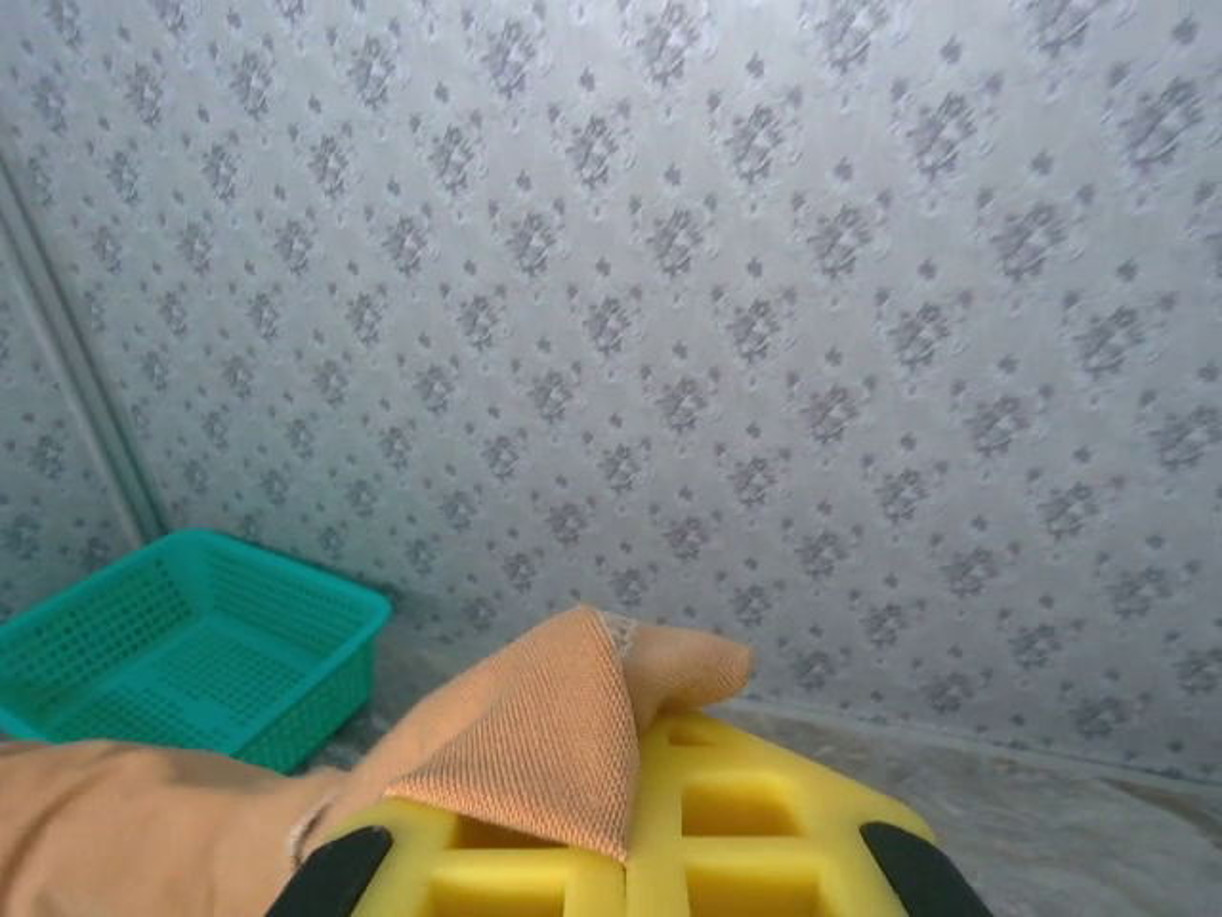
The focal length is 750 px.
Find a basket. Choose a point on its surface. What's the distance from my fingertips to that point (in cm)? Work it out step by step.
Where the fingertips would meet: pixel (622, 741), depth ≈ 9.3 cm
Basket: pixel (214, 644), depth ≈ 82.8 cm
Ahead = object depth - fingertip depth = 82.8 - 9.3 = 73.5 cm
Right of the fingertips ≈ -44.7 cm
Down from the fingertips ≈ 17.2 cm
Total distance = √(ahead² + right² + down²) = √(73.5² + (-44.7)² + 17.2²) = 87.7 cm
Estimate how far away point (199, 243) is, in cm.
68.8
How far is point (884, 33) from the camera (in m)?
0.445
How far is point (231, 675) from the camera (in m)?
0.783
